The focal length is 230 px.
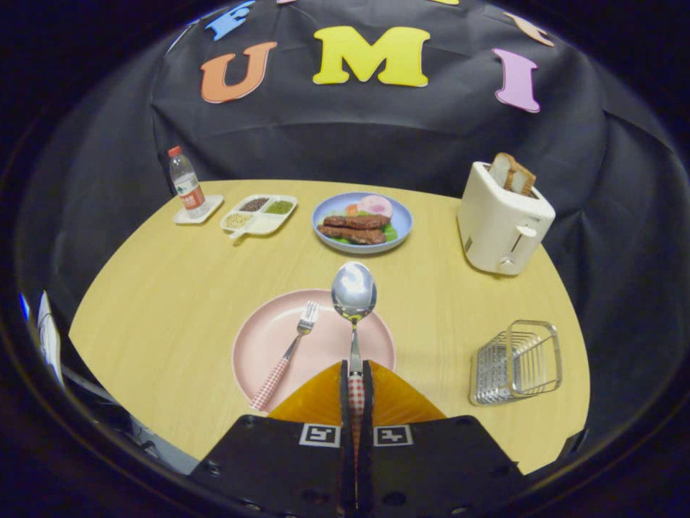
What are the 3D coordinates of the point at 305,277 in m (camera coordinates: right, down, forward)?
(-0.066, 0.034, 0.378)

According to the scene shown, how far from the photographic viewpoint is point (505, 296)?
330 millimetres

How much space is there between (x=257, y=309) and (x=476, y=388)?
30.6 centimetres

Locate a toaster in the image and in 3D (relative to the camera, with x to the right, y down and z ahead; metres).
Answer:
(502, 219), at (0.241, -0.072, 0.292)

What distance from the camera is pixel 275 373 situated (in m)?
0.24

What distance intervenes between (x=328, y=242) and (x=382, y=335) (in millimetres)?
211

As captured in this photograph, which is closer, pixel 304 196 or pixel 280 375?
pixel 280 375

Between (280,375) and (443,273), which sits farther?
(443,273)

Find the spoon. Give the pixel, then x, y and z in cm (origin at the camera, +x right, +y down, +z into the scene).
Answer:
[353, 293], at (0.6, 2.9, 16.6)

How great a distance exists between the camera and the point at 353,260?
410 millimetres

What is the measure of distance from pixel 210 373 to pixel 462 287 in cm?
42.0

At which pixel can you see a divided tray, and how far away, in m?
(259, 213), 0.489 m

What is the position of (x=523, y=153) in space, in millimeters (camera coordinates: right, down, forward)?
(575, -410, 509)

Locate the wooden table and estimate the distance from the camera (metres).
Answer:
[172, 302], 0.327 metres

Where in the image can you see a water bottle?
(186, 183)

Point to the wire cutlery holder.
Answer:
(517,361)

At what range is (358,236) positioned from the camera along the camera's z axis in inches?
15.89

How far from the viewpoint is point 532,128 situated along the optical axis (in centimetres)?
42.7

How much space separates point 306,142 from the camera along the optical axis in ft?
2.14

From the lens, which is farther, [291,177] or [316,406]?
[291,177]

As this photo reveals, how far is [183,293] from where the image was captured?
0.34 metres

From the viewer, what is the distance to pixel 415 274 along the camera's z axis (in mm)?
380

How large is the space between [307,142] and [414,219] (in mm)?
460
